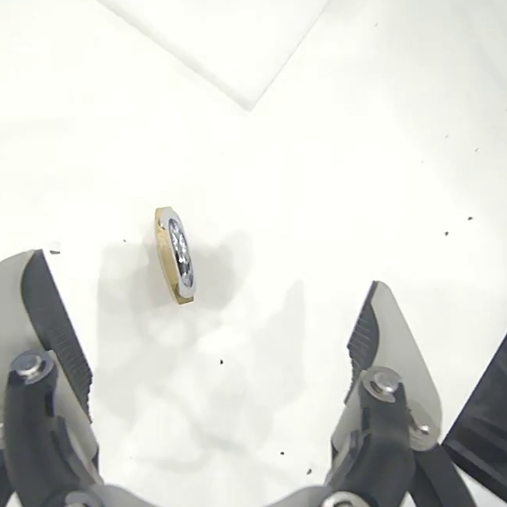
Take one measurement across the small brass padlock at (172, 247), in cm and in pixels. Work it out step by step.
Physical size ≈ 4.7 cm
Edges: (162, 207), (186, 303)
Size in pixels = sqrt((186 - 162)^2 + (303 - 207)^2) = 99 px
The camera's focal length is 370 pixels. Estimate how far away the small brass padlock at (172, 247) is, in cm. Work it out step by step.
Depth = focal length * physical size / size in pixels = 370 * 4.7 / 99 = 17.6 cm
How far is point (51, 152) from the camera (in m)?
0.19
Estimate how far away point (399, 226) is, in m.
0.23
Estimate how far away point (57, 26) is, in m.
0.19
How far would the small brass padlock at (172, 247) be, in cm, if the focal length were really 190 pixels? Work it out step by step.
Depth = focal length * physical size / size in pixels = 190 * 4.7 / 99 = 9.0 cm
